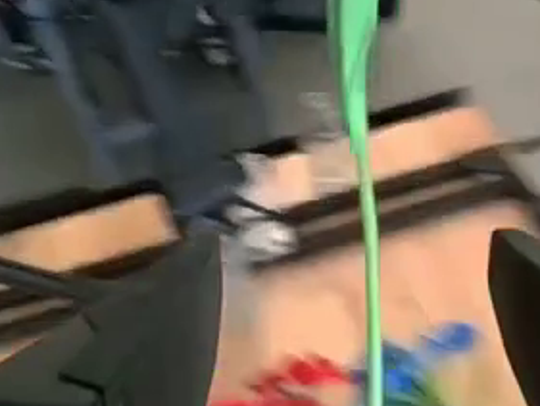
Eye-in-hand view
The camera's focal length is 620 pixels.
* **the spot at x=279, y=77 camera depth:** 243 cm
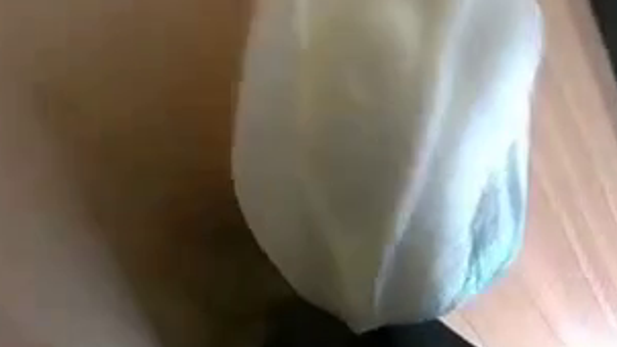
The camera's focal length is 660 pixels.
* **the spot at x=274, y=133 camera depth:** 8 cm
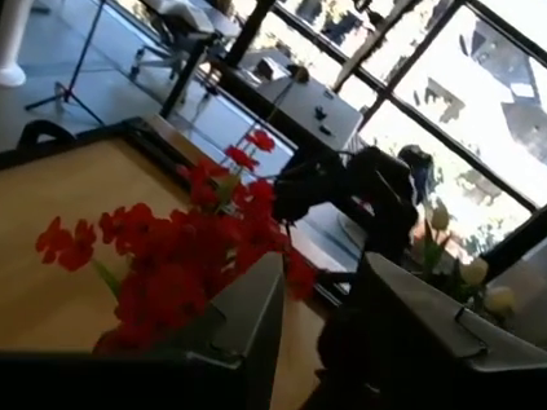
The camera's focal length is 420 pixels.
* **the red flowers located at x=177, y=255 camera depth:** 31 cm
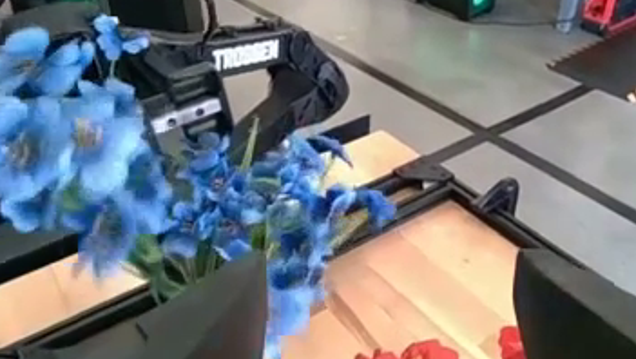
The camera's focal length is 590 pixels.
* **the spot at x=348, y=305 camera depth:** 65 cm
